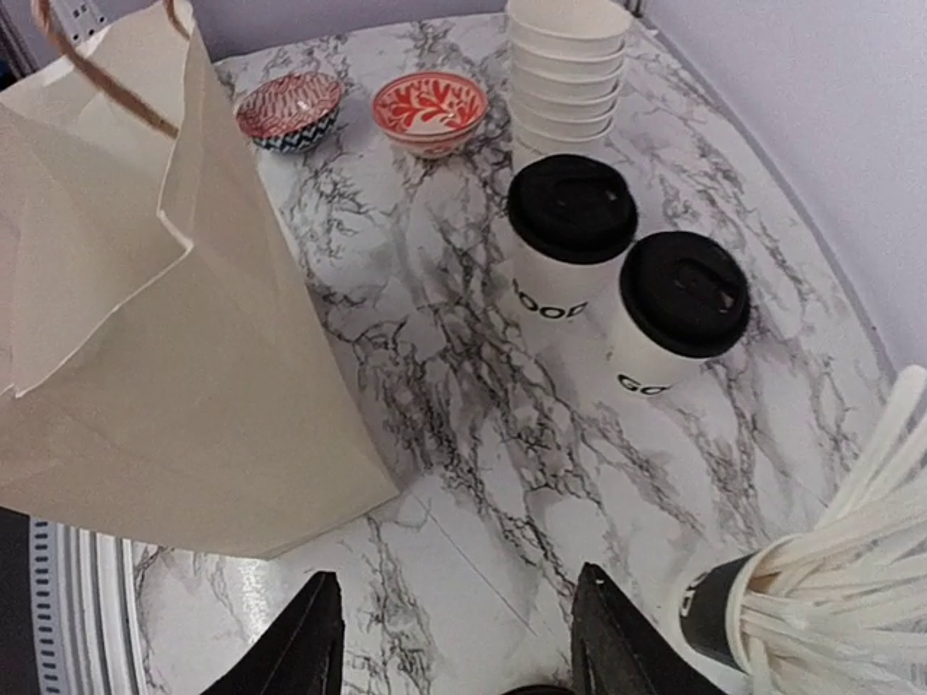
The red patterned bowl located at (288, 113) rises 5.8 centimeters from the table.
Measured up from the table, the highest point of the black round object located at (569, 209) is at 12.2 centimeters.
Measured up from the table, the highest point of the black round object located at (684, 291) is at 12.3 centimeters.
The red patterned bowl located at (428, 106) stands 5.6 centimeters high.
